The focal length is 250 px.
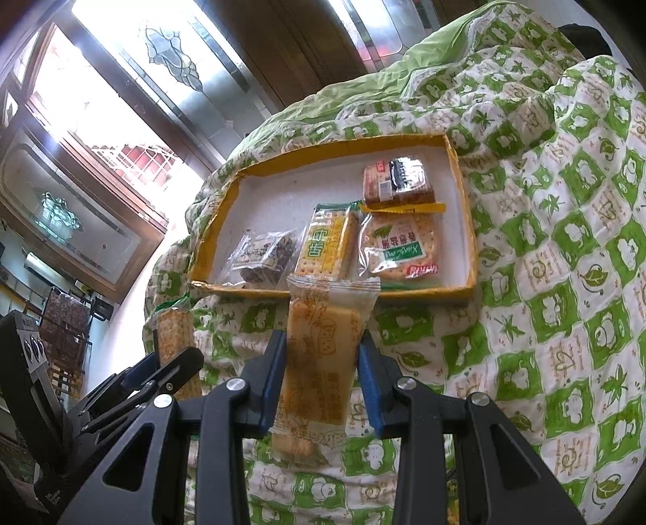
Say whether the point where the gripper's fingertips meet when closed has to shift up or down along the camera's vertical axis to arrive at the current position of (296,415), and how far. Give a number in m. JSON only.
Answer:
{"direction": "down", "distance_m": 0.036}

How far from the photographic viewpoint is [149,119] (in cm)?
88.3

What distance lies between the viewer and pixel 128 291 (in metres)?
1.694

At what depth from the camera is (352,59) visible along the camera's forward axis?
68.4 cm

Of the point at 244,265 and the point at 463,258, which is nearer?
the point at 463,258

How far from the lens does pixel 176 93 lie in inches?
31.40

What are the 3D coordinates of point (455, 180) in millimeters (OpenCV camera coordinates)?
(130, -88, 204)

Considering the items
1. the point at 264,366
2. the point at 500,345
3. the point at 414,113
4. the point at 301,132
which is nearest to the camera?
the point at 264,366

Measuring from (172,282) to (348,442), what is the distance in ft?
1.029

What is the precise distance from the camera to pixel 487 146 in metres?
0.201

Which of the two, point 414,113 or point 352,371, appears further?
point 414,113

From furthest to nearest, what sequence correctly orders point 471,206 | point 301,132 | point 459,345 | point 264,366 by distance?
point 301,132, point 471,206, point 459,345, point 264,366

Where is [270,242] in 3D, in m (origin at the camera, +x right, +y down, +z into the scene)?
(-0.054, -0.031, 0.260)

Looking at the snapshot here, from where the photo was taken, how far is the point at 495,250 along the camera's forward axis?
18.1cm

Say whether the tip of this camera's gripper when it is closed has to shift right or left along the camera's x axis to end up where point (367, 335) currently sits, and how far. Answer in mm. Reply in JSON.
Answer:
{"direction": "right", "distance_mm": 20}

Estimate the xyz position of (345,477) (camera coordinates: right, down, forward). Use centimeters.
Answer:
(1.9, 16.7, 15.0)

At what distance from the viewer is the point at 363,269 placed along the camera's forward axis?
214 mm

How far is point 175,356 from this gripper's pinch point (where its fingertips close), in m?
0.103

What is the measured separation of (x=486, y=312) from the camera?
0.498ft

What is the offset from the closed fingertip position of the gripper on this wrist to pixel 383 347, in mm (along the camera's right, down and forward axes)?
(48, 24, 56)

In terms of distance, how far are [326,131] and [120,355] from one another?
194.5 centimetres

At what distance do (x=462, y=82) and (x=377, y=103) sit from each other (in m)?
0.151

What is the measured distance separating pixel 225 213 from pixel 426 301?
280 mm

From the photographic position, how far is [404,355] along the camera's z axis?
7.08 inches

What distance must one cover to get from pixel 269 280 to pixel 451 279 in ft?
0.559

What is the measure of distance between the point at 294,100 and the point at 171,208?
185.6 cm

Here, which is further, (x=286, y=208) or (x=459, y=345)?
(x=286, y=208)
